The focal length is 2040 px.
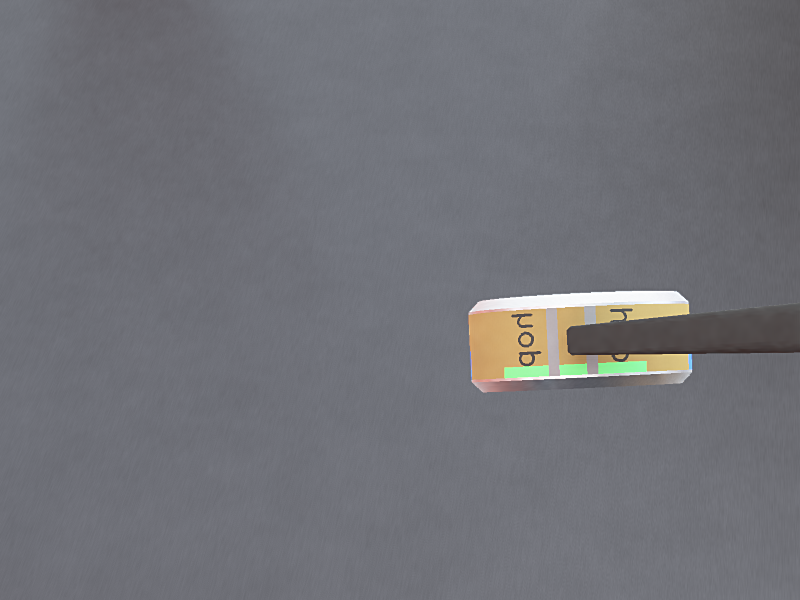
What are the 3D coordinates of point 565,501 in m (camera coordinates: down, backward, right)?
(0.204, -2.058, 0.167)

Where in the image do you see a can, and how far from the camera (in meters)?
[539,342], 0.749 meters

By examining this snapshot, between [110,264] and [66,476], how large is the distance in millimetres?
349

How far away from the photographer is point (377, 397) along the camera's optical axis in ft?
7.16

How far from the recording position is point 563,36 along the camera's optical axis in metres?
2.73

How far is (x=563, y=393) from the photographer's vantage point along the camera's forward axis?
7.161 feet

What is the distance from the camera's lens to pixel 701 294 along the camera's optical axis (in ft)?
7.57

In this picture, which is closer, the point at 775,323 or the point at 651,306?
the point at 775,323

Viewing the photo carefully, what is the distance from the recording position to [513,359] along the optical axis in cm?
75.5

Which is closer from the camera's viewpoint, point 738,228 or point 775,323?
point 775,323

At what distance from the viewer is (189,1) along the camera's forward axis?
280.7cm

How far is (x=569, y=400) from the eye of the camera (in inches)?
85.60

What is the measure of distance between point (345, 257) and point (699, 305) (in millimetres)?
411

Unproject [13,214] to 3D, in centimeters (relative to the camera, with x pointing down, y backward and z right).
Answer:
(-10.2, -243.8, -46.3)

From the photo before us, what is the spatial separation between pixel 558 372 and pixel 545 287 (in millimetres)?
1579

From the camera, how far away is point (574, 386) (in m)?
0.75

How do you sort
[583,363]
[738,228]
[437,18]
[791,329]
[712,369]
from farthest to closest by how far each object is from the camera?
1. [437,18]
2. [738,228]
3. [712,369]
4. [583,363]
5. [791,329]

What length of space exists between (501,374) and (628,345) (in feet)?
0.19
